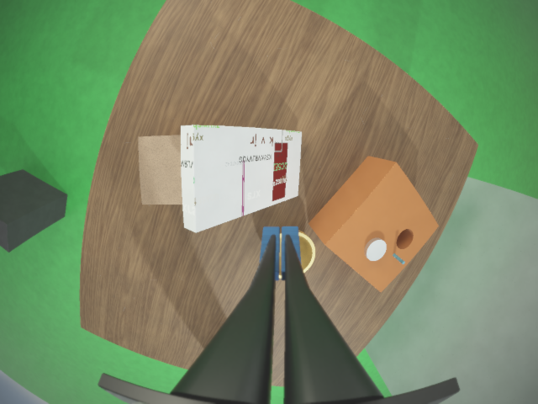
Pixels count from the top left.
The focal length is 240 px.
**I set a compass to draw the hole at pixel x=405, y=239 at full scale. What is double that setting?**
around 34 mm

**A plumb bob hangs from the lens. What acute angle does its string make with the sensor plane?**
around 72°

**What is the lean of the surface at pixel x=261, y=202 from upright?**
around 43°

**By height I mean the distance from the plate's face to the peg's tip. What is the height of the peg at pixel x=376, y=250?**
around 8 mm

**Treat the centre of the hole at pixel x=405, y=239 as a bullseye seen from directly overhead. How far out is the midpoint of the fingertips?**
around 239 mm

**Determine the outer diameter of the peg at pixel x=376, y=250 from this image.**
around 34 mm

